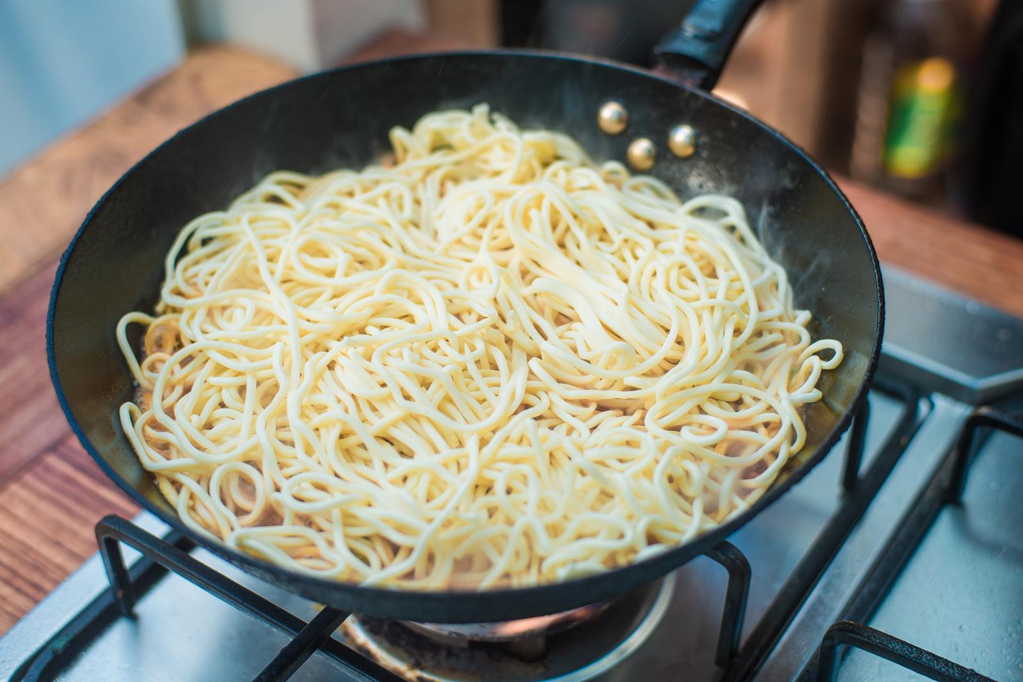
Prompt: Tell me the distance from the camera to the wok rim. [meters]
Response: 0.535

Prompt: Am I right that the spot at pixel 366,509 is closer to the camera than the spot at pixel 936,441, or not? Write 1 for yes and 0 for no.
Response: 1

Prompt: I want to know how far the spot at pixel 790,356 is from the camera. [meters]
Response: 0.690

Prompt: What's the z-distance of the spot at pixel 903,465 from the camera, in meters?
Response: 0.735

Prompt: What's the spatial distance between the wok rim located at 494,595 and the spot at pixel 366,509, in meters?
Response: 0.096

